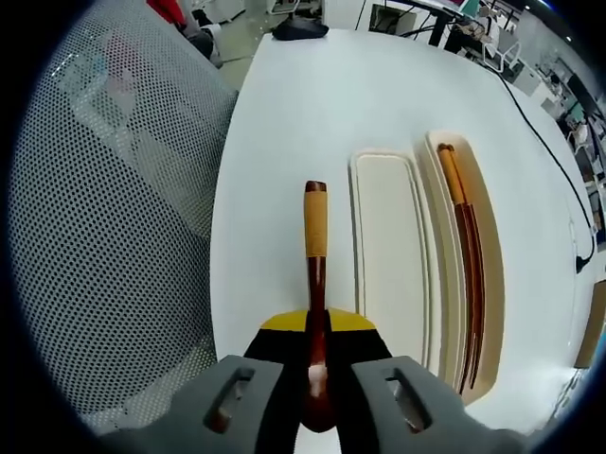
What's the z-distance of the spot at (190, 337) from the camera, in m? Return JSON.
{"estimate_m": 0.120}
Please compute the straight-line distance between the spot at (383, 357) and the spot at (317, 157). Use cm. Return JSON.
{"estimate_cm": 14.6}
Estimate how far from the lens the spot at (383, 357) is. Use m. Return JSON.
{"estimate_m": 0.062}
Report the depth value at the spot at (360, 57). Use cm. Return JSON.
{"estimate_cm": 21.7}
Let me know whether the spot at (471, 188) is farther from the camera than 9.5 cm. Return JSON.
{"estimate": true}
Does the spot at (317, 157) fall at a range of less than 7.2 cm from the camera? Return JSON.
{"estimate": false}
